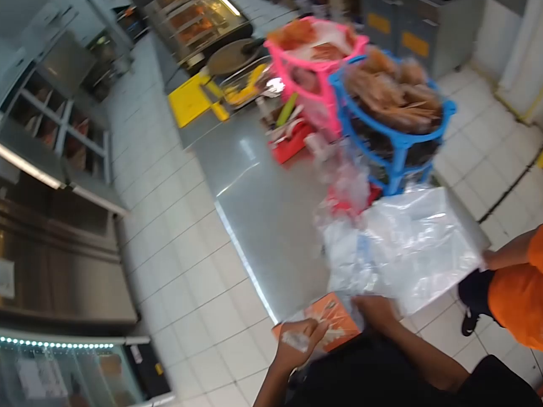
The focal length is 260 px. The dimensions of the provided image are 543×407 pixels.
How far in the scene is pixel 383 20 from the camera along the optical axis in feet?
5.183

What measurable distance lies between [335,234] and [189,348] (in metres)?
1.464

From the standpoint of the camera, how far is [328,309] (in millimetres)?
488

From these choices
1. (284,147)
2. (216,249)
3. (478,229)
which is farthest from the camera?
(216,249)

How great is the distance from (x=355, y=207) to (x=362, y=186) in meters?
0.069

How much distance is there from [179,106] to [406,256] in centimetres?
124.4

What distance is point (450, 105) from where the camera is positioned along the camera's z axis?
408mm

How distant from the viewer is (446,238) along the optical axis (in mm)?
595

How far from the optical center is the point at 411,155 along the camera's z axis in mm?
549

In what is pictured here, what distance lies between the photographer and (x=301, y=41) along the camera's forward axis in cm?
63.9

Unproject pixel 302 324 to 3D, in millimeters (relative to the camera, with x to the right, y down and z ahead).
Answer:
(54, 221, 431)

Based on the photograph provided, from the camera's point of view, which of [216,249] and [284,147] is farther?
[216,249]

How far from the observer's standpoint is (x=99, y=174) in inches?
92.33

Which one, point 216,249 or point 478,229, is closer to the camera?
point 478,229

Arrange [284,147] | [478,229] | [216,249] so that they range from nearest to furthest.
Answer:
[478,229] < [284,147] < [216,249]

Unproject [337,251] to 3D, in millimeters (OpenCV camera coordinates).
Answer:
(186, 136, 703)

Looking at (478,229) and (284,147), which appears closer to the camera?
(478,229)

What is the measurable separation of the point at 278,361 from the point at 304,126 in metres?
0.703

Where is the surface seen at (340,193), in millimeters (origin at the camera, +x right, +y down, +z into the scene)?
(203, -30, 739)

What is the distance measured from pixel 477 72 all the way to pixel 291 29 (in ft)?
7.159

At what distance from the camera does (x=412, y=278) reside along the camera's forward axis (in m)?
0.614

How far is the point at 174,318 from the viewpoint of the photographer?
1672 mm

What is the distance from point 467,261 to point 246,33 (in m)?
1.516
